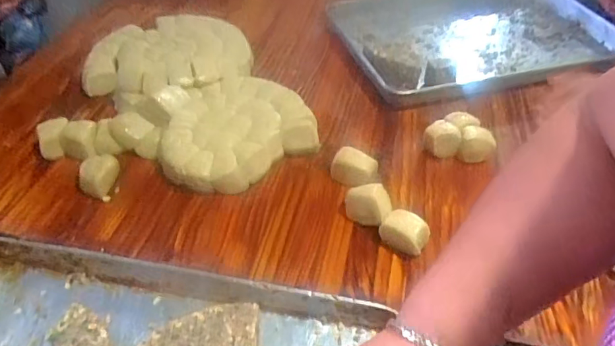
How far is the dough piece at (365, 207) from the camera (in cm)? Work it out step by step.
Opposite edges: (344, 204), (391, 204)
Physical span ≈ 6.9 cm
Apparent span = 391 - 344 = 47 px
Focal length ≈ 460 px
Distance = focal length * physical span / apparent span = 460 * 6.9 / 47 = 67.5 cm
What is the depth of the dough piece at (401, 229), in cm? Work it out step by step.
Opposite edges: (384, 218), (425, 245)
Physical span ≈ 7.0 cm
Apparent span = sqrt((425 - 384)^2 + (245 - 218)^2) = 49 px
Distance = focal length * physical span / apparent span = 460 * 7.0 / 49 = 65.7 cm
